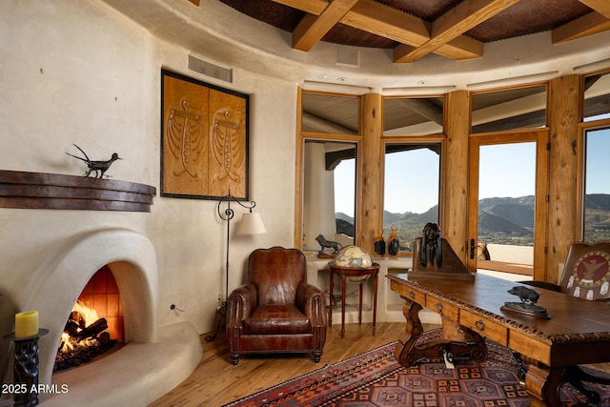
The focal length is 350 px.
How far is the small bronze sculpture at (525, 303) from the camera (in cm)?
209.4
